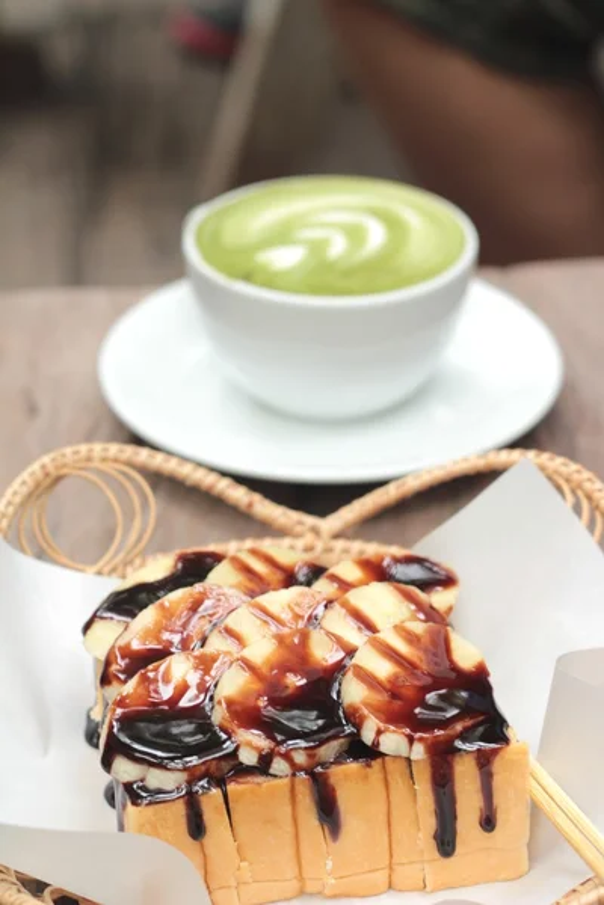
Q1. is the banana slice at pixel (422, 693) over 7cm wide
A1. no

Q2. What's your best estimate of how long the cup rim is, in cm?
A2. 9.6cm

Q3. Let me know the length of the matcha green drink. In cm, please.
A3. 8.8cm

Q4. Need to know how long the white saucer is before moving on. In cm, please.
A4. 15.5cm

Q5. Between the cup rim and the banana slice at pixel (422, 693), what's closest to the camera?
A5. the banana slice

